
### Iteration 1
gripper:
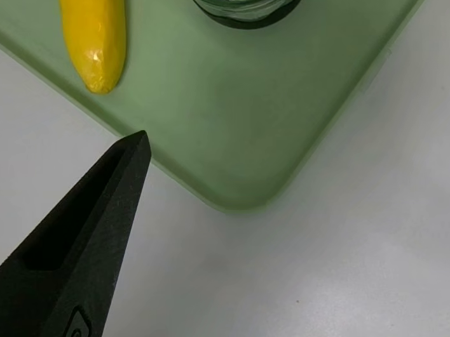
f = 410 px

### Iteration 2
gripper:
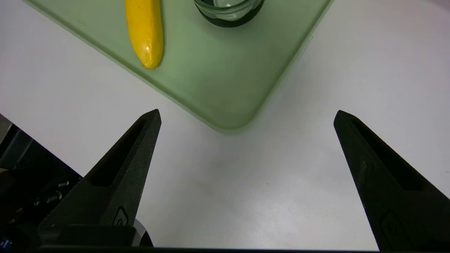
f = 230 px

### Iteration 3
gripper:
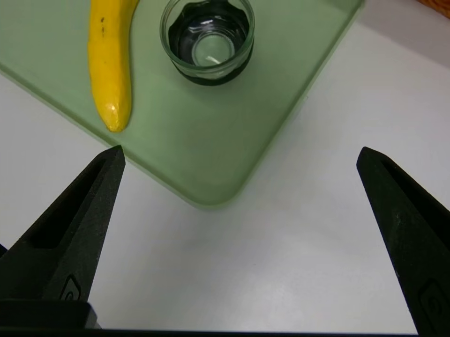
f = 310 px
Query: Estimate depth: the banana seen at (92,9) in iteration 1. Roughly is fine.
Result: 0.24 m
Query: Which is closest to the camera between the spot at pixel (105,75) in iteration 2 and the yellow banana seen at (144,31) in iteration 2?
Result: the yellow banana seen at (144,31) in iteration 2
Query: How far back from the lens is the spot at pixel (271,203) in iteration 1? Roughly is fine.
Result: 0.26 m
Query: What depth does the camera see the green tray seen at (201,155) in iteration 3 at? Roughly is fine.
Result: 0.29 m
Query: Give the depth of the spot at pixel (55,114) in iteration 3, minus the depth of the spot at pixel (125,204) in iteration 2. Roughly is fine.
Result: 0.22 m
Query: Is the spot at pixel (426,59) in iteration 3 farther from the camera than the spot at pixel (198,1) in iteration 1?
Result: yep
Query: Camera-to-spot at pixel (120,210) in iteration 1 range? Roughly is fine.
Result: 0.10 m
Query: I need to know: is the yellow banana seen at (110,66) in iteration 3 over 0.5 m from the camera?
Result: nope
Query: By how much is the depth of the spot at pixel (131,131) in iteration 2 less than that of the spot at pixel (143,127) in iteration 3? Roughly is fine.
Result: 0.19 m
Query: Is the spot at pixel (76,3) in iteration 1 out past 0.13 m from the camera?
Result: yep
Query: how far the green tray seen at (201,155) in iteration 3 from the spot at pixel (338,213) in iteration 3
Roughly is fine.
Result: 0.13 m
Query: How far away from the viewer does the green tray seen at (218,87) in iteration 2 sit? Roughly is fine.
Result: 0.26 m
